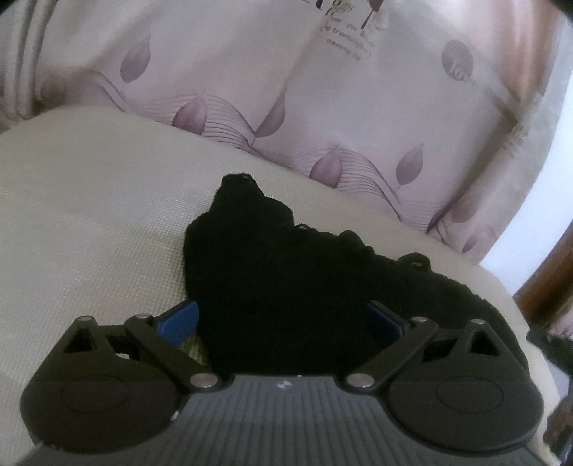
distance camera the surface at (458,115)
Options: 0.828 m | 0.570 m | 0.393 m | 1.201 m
0.393 m
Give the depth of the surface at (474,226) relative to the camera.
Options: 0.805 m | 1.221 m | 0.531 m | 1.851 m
0.531 m
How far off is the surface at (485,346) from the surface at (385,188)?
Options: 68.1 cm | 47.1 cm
47.1 cm
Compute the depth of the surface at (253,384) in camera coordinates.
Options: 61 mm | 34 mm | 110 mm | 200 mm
61 mm
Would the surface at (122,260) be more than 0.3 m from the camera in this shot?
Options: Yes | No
No
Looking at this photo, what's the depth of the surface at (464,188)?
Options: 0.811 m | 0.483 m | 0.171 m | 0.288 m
0.483 m
